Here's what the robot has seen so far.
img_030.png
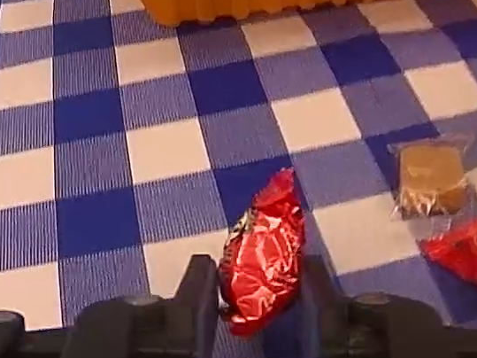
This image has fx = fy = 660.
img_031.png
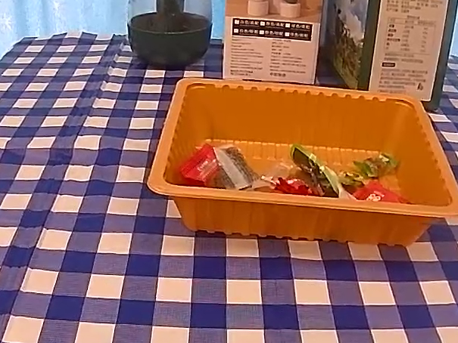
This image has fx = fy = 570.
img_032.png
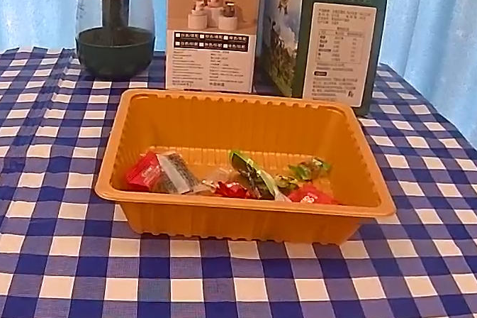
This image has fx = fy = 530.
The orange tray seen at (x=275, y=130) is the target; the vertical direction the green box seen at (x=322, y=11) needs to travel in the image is down.
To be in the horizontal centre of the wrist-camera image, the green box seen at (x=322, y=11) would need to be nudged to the left.
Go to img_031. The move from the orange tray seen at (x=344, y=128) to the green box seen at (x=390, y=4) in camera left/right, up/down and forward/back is 7.2 cm to the right, 16.5 cm up and 2.3 cm forward.
